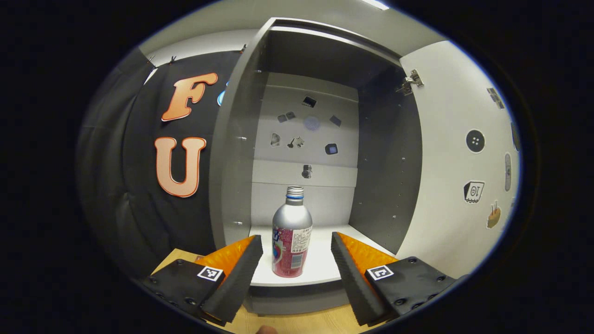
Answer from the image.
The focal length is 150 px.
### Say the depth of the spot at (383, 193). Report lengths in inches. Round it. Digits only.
14

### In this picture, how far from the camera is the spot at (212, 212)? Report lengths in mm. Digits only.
148

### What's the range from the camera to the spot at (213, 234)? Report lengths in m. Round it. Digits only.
0.15

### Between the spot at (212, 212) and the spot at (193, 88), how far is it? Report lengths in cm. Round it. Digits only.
78

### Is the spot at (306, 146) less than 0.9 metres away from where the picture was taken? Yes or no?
Yes.

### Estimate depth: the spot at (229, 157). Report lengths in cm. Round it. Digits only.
18

